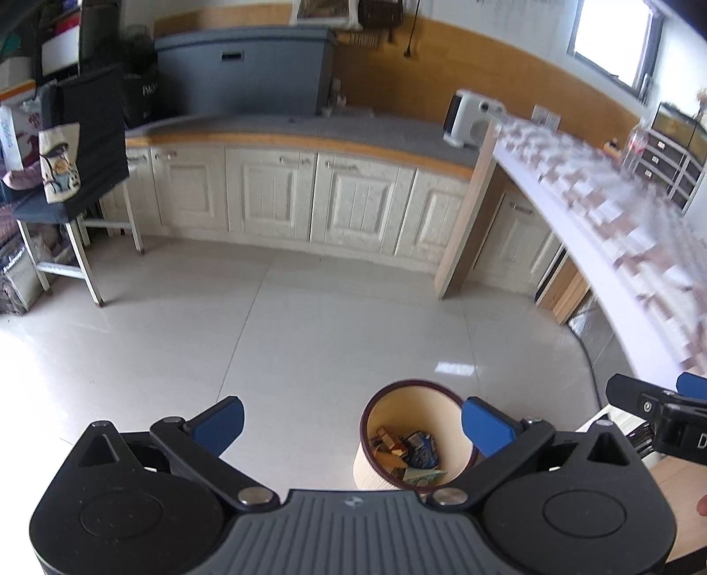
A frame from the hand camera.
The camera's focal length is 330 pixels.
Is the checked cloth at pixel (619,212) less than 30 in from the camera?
Yep.
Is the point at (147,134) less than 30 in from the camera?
Nope.
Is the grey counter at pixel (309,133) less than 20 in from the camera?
Nope.
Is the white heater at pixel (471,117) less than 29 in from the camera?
Nope.
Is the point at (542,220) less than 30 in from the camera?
Nope.
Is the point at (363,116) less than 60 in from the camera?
Yep.
